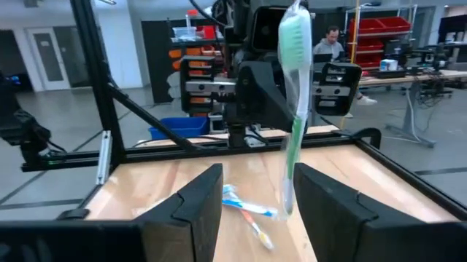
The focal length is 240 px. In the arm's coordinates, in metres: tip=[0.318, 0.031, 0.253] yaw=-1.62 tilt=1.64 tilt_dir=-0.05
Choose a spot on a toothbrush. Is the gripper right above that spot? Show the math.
Toothbrush: at (295, 25)
Spot straight below the gripper: below the picture
Offset right in the picture ≈ 0.028 m
Offset up in the picture ≈ 0.038 m
Picture right, in the arm's axes = (cos(yaw), sin(yaw)) = (cos(-1.62), sin(-1.62)) = (-0.049, -0.999)
Picture up, in the arm's axes = (-sin(yaw), cos(yaw)) = (0.999, -0.049)
Move = offset right · picture right + offset up · picture up = 0.028 · (-0.049, -0.999) + 0.038 · (0.999, -0.049) = (0.037, -0.030) m
Target = tip + move = (0.318, 0.031) + (0.037, -0.030) = (0.355, 0.001) m
Length of the move = √(0.037² + (-0.030)²) = 0.048 m
Lined up (within 0.02 m)? 0.048 ≥ 0.02, so no
